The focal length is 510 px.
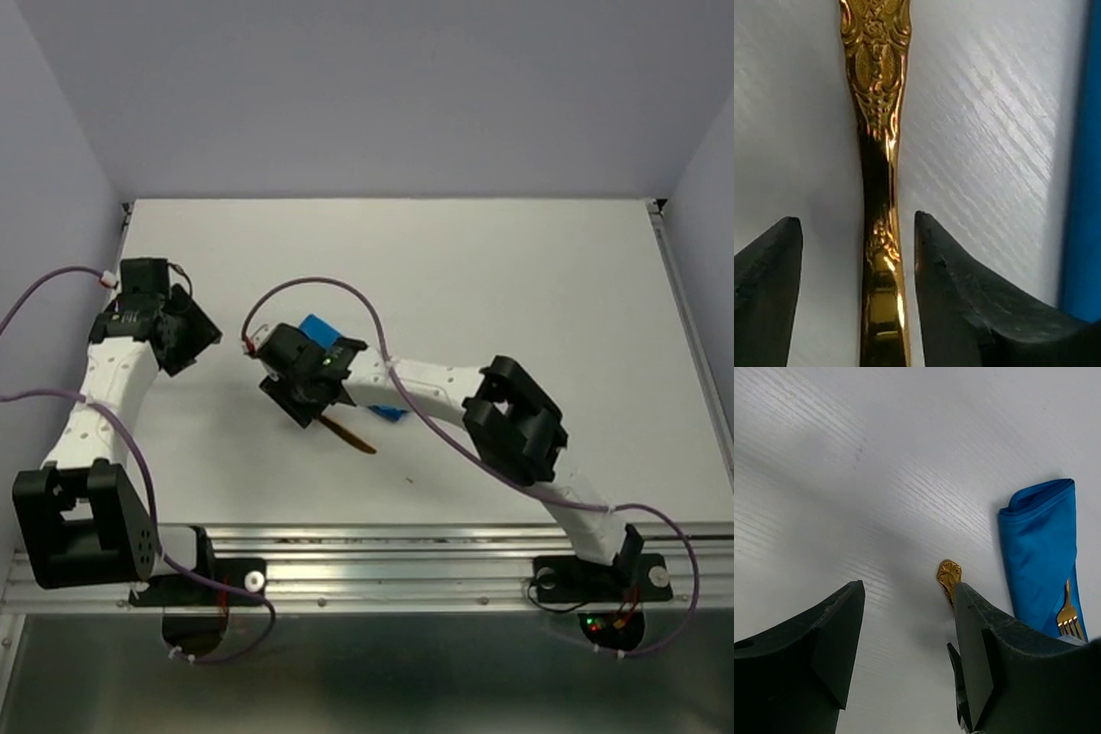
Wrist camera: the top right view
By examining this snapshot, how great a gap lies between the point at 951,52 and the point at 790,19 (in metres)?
0.048

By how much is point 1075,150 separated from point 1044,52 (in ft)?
0.111

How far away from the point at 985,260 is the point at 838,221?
2.08 inches

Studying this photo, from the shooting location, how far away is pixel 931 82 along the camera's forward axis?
154mm

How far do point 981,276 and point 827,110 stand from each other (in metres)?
0.078

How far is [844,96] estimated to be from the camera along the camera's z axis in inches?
5.96

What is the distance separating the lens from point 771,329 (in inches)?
3.97

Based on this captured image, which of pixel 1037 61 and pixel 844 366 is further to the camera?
pixel 844 366

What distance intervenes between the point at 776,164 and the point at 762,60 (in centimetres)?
3.2

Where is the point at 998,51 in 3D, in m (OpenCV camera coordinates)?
(0.024, -0.040, 0.154)

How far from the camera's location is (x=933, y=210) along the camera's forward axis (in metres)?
0.170

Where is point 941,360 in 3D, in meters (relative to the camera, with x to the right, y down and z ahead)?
(0.004, 0.030, 0.087)

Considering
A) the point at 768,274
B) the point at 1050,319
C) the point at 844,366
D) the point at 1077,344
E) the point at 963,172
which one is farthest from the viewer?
the point at 844,366

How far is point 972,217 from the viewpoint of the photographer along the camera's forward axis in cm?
17.3

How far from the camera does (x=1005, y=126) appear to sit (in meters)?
0.163

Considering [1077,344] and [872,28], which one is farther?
[872,28]

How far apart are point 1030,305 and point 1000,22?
0.311 feet

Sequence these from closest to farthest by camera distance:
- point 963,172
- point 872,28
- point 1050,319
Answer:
point 1050,319 → point 872,28 → point 963,172

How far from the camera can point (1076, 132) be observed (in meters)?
0.166

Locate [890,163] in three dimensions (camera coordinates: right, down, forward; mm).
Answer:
(-9, -7, 158)

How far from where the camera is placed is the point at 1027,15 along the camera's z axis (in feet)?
0.495

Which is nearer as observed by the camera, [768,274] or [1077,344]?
[1077,344]

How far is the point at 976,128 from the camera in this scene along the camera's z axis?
0.530 ft
